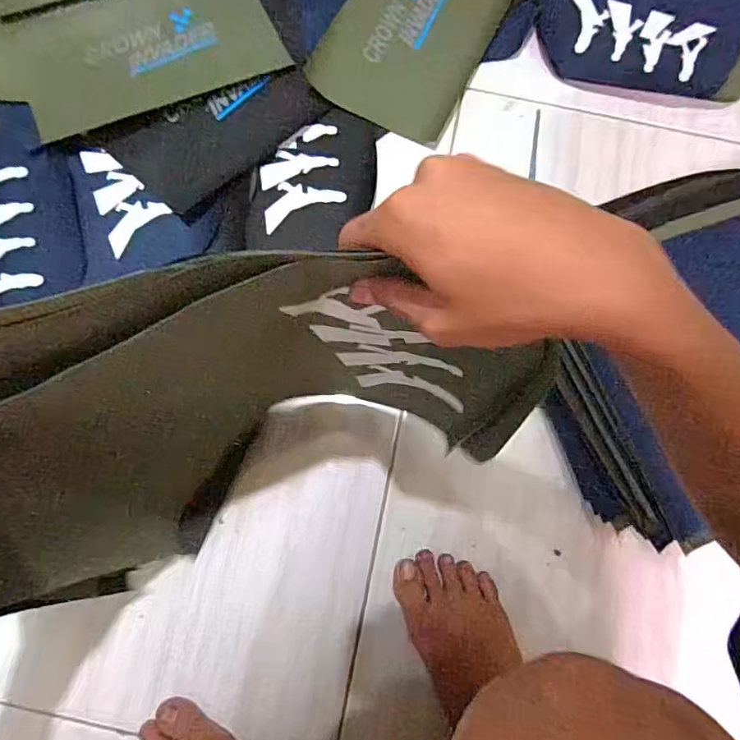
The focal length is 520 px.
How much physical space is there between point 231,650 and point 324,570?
0.115 metres

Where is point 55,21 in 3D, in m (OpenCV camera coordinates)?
(-0.394, -0.435, 0.646)

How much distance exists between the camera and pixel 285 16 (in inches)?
26.09

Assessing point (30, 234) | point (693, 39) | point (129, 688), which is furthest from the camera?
point (693, 39)

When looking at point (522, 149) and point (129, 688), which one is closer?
point (129, 688)

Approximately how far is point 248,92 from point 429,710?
710 mm

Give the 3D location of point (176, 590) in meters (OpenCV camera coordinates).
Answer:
(-0.193, 0.221, 0.527)

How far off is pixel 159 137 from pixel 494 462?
0.547m

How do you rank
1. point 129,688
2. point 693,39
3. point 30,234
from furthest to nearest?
point 693,39 → point 30,234 → point 129,688

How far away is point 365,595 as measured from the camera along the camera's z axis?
538 mm

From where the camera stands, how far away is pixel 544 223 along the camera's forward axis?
20.5 cm

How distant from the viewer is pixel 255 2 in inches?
26.19

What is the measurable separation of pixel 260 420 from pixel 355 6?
54.0 centimetres

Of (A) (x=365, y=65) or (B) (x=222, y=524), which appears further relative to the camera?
(A) (x=365, y=65)

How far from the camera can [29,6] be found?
0.645 metres

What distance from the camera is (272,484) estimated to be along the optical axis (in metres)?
0.558

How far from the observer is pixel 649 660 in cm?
53.5

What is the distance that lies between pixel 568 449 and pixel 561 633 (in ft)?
0.604

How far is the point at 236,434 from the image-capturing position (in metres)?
0.553

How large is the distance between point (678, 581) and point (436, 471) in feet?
0.855

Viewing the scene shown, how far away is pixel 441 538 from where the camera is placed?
0.553 m

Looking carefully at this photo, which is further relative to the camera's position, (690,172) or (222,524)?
(690,172)

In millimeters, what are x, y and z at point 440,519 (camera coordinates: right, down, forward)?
(75, 159, 560)
